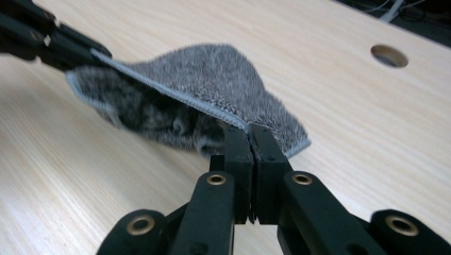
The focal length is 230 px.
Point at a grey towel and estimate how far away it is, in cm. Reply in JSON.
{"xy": [204, 94], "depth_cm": 17.8}
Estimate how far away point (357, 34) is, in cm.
34.0
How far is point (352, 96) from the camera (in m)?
0.265
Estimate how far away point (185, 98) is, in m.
0.152
